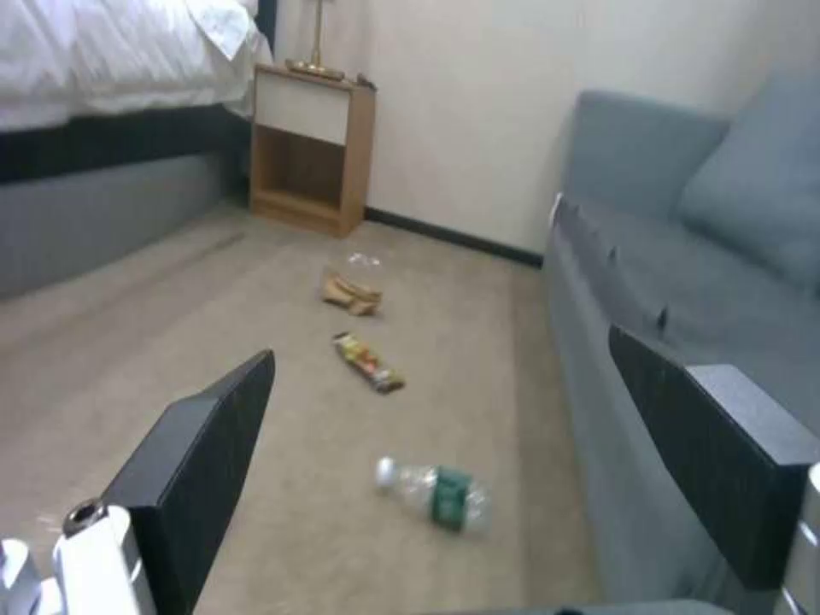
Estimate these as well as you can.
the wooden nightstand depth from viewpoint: 5.0 ft
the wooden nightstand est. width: 1.6 ft
